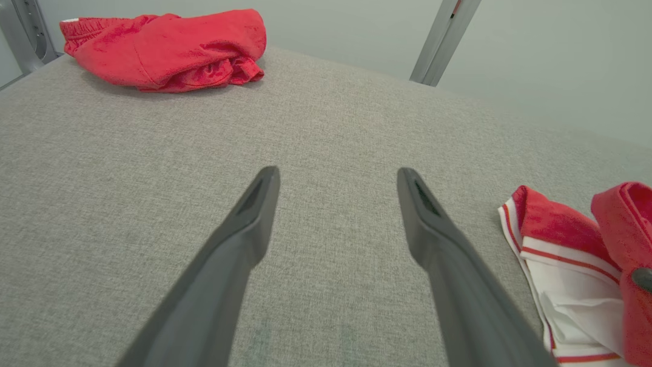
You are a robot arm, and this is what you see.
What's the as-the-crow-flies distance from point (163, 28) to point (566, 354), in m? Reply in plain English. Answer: They're about 0.419 metres apart.
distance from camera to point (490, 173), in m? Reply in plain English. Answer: Around 0.299 metres.
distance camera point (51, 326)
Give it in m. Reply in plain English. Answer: Somewhere near 0.154 metres.
